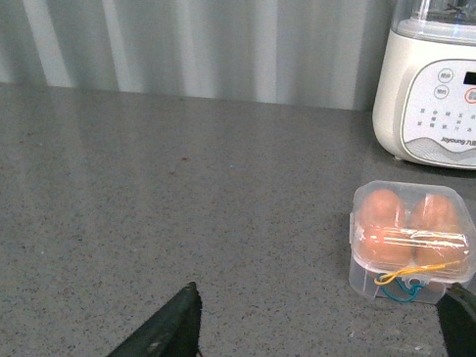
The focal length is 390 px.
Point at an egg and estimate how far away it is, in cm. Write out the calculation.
Position in the image: (380, 209)
Edges: (359, 208), (404, 208)
Apparent size = 404 − 359 = 45 px
Real size ≈ 4.0 cm
Distance = focal length × real size ÷ apparent size = 390 × 4.0 ÷ 45 = 34.7 cm
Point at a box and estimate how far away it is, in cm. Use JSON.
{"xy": [415, 243], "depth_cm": 30.4}
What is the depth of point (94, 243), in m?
0.376
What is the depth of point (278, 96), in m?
0.779
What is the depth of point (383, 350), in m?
0.285
